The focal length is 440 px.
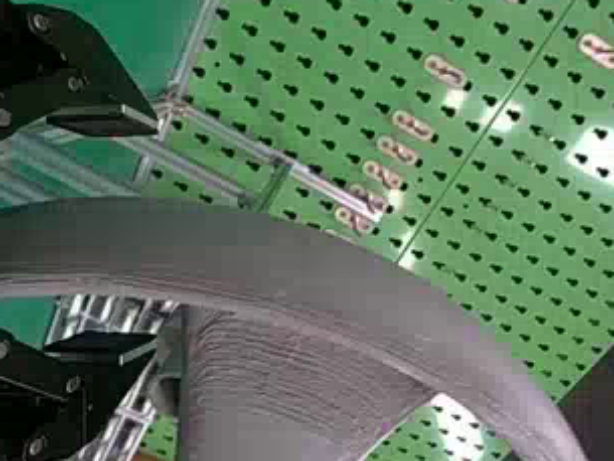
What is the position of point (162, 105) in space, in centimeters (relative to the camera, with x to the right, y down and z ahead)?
(-22.2, -19.3, 69.0)

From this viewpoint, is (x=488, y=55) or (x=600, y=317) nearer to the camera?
(x=488, y=55)

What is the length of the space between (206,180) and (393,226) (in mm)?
387

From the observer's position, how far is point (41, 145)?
0.367 meters

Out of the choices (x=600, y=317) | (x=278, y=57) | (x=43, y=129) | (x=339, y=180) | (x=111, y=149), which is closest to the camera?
(x=43, y=129)

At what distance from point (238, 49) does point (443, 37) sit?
1.090ft

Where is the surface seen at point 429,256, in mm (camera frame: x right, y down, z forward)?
(237, 50, 821)

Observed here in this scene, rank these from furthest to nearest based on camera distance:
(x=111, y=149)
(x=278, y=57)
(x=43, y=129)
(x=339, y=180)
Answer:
(x=339, y=180), (x=278, y=57), (x=111, y=149), (x=43, y=129)

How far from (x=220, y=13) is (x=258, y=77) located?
114mm

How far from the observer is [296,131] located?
0.759 meters

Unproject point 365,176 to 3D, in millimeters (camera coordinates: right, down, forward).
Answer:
(106, -97, 775)

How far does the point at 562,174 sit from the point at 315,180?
0.441 meters

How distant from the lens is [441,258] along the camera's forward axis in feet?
2.688

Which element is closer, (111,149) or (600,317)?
(111,149)

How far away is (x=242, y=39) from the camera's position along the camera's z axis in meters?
0.713

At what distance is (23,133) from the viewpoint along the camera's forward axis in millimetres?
366

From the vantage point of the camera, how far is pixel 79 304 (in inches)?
28.61

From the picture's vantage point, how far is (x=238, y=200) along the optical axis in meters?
0.554

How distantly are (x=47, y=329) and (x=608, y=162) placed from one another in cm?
101.8

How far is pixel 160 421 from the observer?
1008mm

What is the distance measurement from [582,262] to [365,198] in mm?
442

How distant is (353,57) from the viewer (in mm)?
704

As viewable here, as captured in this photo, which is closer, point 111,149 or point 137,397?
point 111,149
